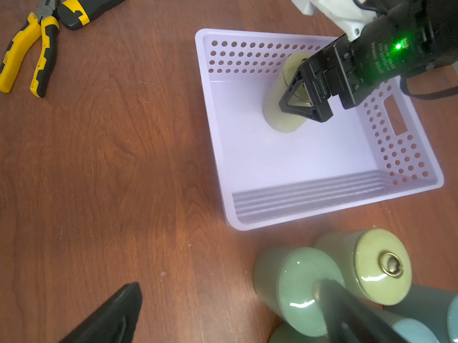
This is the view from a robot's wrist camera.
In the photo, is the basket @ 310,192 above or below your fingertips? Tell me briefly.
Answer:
In the photo, the basket @ 310,192 is above the fingertips.
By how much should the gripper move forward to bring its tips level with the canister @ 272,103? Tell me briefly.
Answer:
Approx. 27.1 cm.
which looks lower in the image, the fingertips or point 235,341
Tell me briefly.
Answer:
Point 235,341 is lower in the image.
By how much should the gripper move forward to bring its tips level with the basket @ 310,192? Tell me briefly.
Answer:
Approx. 21.8 cm.
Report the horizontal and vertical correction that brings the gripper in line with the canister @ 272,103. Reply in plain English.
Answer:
6.6 cm to the right and 4.5 cm up to line up with the canister @ 272,103.
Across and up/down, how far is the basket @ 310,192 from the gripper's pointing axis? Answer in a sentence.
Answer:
Aligning the claw with the basket @ 310,192 in the tool frame takes 13.1 cm to the right and 8.2 cm down.
